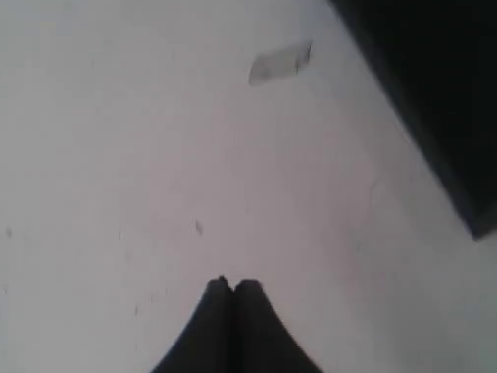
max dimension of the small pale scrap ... 4.9 centimeters
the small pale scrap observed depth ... 37.7 centimeters
